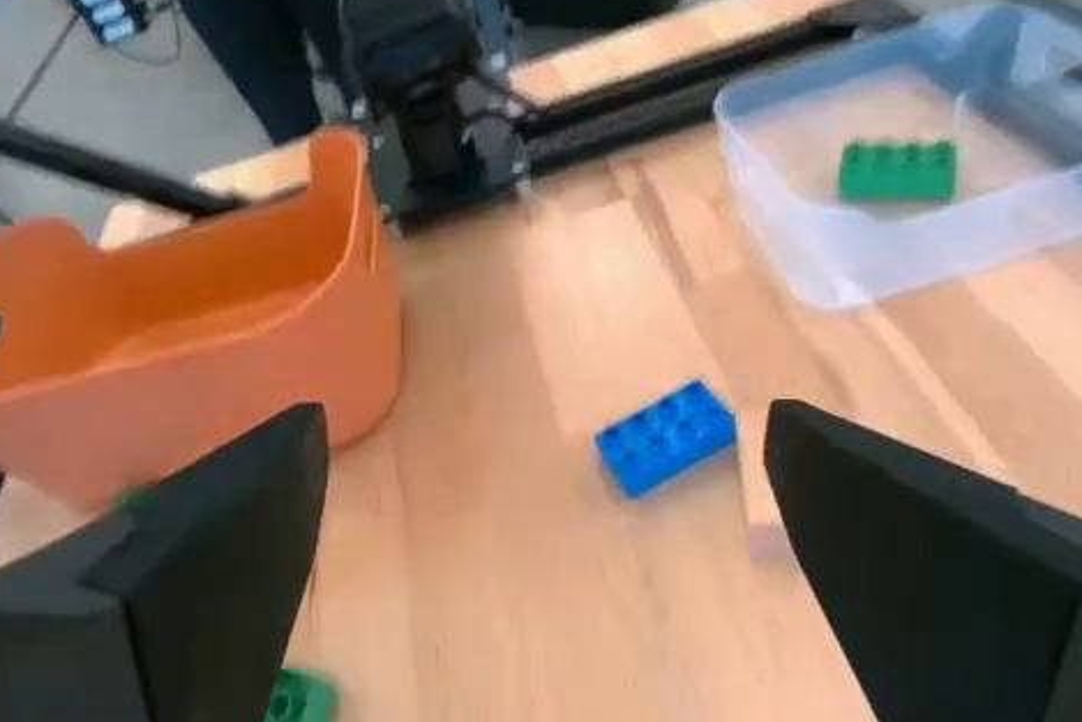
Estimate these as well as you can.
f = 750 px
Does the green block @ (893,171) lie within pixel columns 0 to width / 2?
No.

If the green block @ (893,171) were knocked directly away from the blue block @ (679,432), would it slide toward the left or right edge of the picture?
Right.

